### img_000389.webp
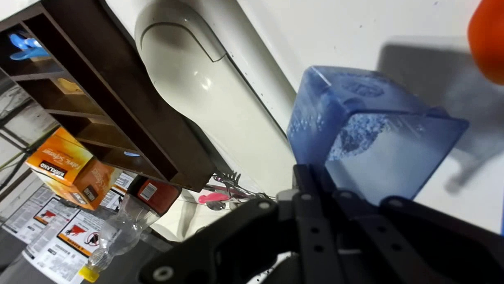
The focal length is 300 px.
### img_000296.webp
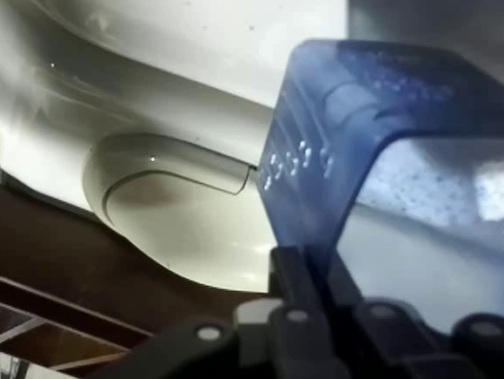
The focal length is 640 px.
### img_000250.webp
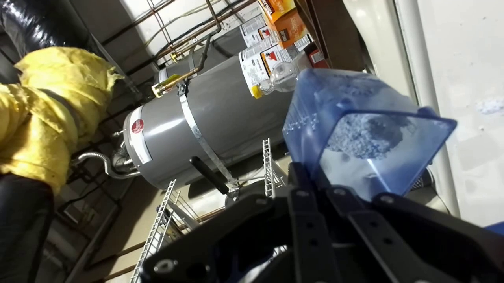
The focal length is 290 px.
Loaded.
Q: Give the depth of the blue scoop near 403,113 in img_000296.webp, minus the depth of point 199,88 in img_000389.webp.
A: -19.0 cm
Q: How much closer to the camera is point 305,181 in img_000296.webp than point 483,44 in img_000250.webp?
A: 2.7 cm
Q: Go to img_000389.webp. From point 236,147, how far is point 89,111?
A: ~23.5 cm
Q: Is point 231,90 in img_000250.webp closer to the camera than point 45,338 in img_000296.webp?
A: no
